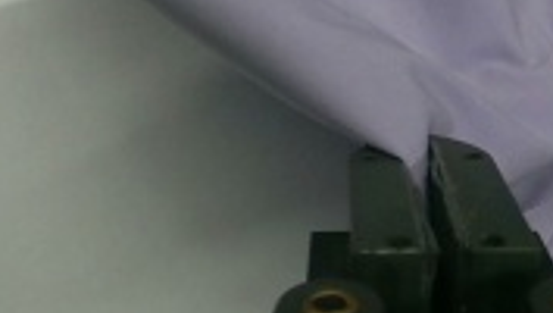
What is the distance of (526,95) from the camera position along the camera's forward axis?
0.124 meters

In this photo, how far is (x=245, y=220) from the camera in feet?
0.742

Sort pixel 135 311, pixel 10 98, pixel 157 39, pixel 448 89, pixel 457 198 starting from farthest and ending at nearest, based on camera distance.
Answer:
pixel 157 39
pixel 10 98
pixel 135 311
pixel 448 89
pixel 457 198

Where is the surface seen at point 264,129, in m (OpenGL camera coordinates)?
(-0.004, 0.010, -0.243)

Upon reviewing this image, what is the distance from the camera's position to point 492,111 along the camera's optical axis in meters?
0.119

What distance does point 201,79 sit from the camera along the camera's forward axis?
24.7cm

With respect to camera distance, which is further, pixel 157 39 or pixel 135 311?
pixel 157 39

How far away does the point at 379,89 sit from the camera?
4.29 inches

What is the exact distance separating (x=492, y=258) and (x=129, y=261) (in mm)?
157

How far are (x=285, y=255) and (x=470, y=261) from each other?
0.494 ft

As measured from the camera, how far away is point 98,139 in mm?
229

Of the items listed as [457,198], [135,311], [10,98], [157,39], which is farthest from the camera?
[157,39]

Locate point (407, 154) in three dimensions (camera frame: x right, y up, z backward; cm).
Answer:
(2.1, 0.0, -10.5)

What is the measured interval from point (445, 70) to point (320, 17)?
26 millimetres

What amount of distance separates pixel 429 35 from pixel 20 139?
149 millimetres

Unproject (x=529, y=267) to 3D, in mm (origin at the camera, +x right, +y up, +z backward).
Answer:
(29, -13, -74)

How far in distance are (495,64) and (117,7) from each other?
16.5 centimetres

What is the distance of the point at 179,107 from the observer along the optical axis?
0.240m

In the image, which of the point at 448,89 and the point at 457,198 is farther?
the point at 448,89

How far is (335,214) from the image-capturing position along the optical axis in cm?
23.3

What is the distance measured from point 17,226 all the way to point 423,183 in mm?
148

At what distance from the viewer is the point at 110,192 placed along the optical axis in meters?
0.223

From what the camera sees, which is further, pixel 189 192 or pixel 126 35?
pixel 126 35
